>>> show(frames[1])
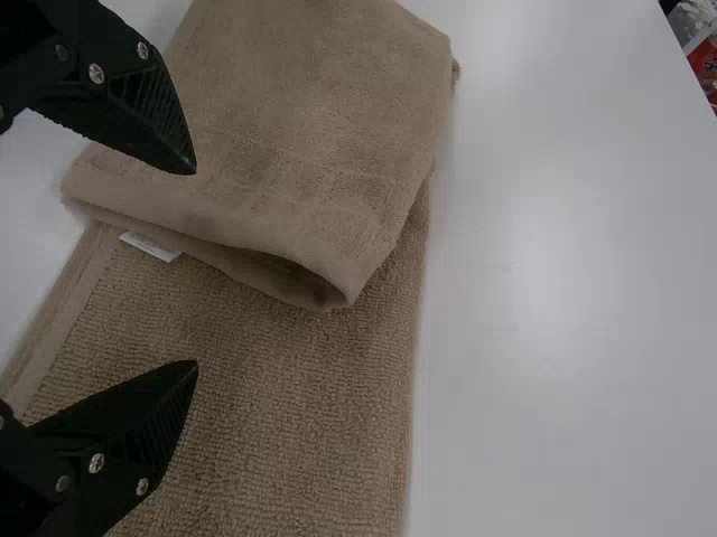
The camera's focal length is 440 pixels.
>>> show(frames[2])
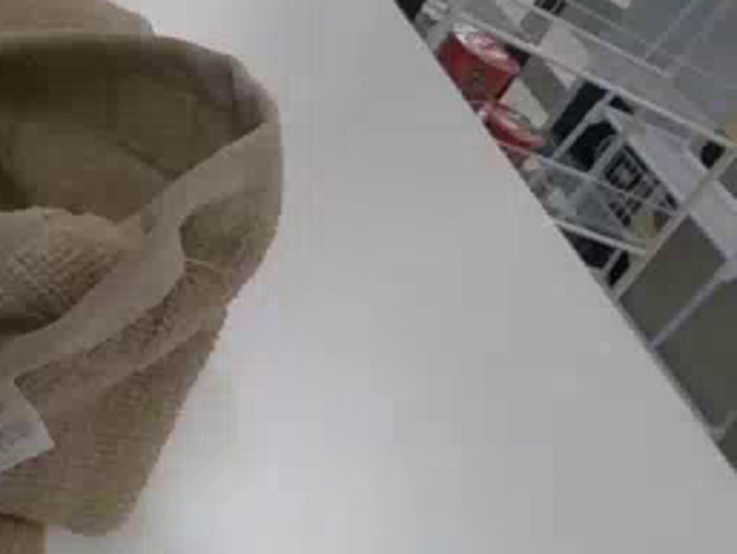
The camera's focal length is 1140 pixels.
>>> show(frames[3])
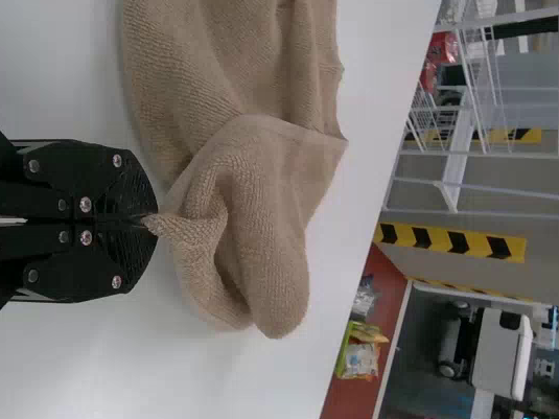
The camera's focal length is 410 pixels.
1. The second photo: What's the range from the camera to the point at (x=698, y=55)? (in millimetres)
Close to 2561 millimeters.
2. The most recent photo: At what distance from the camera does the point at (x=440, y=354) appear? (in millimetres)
Its depth is about 3822 millimeters.
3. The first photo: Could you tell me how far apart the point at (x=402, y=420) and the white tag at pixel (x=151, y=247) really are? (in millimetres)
The distance is about 145 millimeters.
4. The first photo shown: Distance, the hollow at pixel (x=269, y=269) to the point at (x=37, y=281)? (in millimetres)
Around 102 millimeters.
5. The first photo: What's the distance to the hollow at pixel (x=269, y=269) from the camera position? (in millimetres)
215 millimeters, roughly.
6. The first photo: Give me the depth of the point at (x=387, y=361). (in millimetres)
About 216 millimeters from the camera.
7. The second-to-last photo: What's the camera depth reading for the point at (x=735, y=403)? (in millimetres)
About 2417 millimeters.
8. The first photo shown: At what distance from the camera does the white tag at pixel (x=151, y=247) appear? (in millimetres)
211 millimeters or so.
